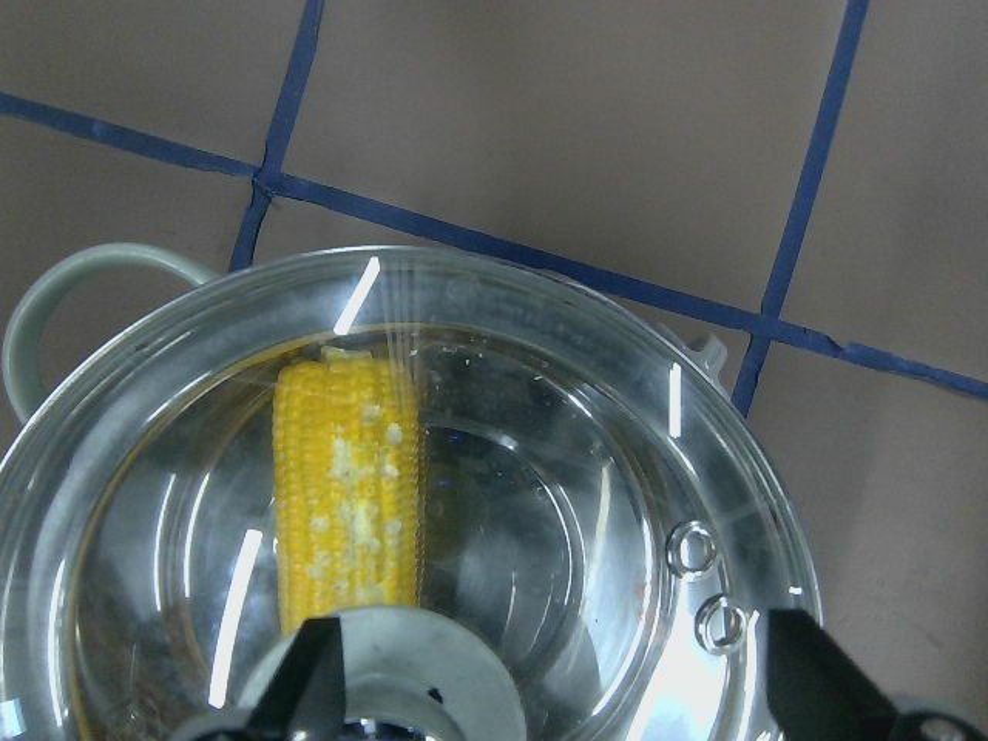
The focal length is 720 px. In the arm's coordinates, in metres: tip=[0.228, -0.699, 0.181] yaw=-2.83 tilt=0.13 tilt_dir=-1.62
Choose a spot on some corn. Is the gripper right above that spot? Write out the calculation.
Corn: pixel (345, 405)
Where the gripper would land: (512, 512)
Error right in the image ≈ -0.054 m
Error up in the image ≈ 0.049 m
Image right, in the arm's axes = (cos(yaw), sin(yaw)) = (cos(-2.83), sin(-2.83)) = (-0.952, -0.307)
Image up, in the arm's axes = (-sin(yaw), cos(yaw)) = (0.307, -0.952)
Move = error right × image right + error up × image up = -0.054 × (-0.952, -0.307) + 0.049 × (0.307, -0.952) = (0.066, -0.030) m
Target = tip + move = (0.228, -0.699) + (0.066, -0.030) = (0.294, -0.729) m
Length of the move = √(0.066² + (-0.030)²) = 0.072 m
Lined up (within 0.02 m)? 0.072 ≥ 0.02, so no
